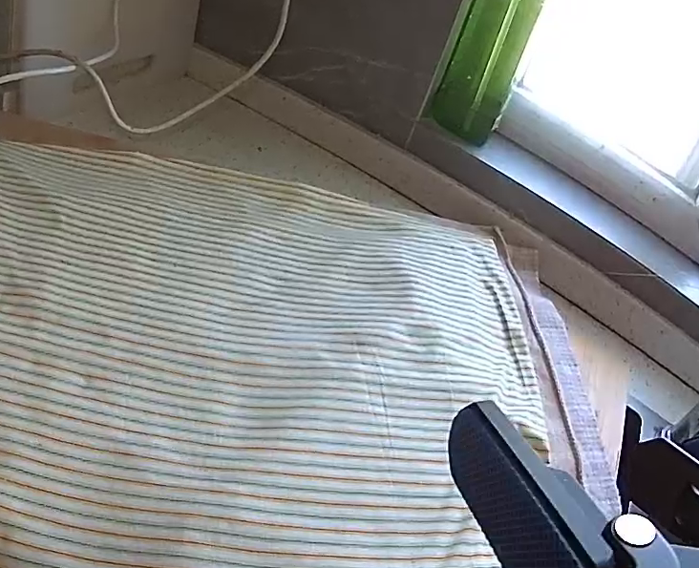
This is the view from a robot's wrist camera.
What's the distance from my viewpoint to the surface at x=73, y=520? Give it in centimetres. 28.1 cm
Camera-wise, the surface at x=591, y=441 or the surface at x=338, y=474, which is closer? The surface at x=338, y=474
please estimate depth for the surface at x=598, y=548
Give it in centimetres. 7.7 cm
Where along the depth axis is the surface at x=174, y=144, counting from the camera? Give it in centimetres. 62.8 cm
